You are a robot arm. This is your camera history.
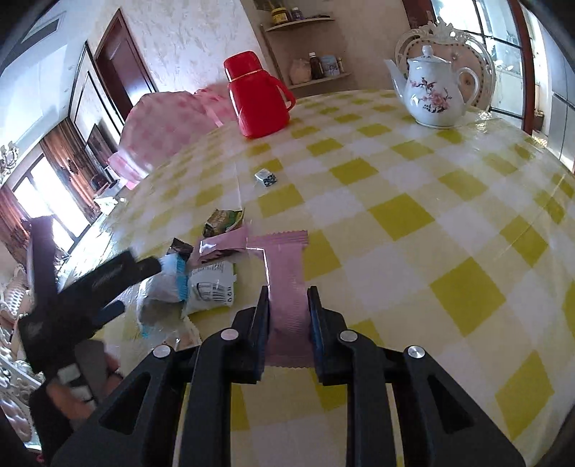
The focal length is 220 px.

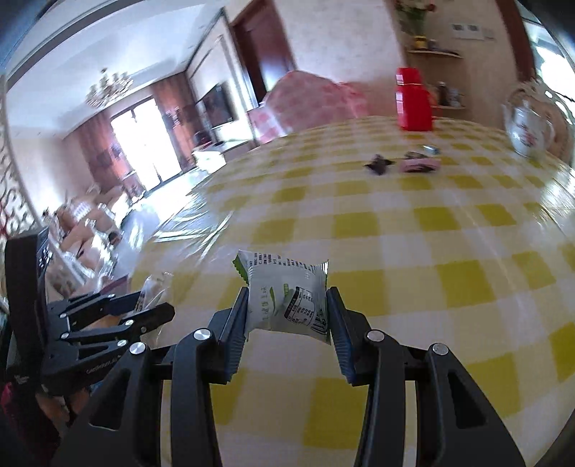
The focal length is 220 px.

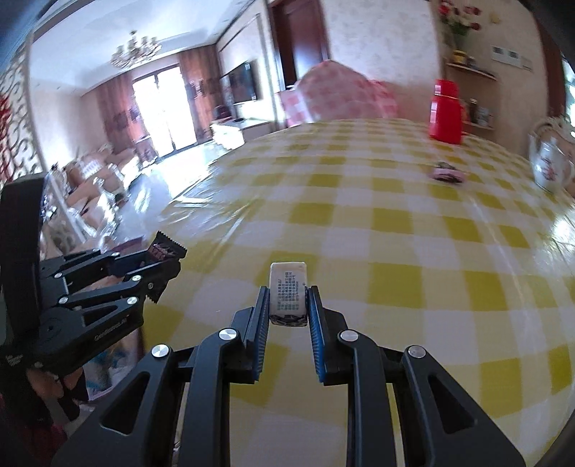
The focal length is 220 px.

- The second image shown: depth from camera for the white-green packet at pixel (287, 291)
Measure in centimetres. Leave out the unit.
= 10.8
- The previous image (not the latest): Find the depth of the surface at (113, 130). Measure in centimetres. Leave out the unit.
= 341.7
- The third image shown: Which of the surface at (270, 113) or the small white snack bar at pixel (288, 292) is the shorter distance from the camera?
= small white snack bar at pixel (288, 292)
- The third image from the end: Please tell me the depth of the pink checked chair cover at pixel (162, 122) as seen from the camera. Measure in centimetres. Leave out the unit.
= 94.2
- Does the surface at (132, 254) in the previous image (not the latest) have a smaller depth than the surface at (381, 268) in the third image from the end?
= no
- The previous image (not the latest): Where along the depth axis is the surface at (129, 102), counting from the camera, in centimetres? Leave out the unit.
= 333.2
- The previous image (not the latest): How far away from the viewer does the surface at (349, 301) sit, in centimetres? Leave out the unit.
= 19.3
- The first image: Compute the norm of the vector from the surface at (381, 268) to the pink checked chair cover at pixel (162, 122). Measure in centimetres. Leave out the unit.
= 126.6
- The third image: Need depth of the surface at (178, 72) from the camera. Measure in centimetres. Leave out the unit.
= 352.4
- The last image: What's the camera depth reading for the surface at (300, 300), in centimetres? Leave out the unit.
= 11.5
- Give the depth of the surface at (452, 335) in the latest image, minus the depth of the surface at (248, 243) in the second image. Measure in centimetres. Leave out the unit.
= -16.5
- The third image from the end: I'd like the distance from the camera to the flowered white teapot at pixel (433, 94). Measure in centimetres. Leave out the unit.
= 26.7
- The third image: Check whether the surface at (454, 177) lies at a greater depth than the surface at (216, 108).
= no
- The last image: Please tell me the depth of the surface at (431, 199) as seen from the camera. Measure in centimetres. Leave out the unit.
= 31.2
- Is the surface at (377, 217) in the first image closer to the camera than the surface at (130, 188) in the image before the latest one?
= yes
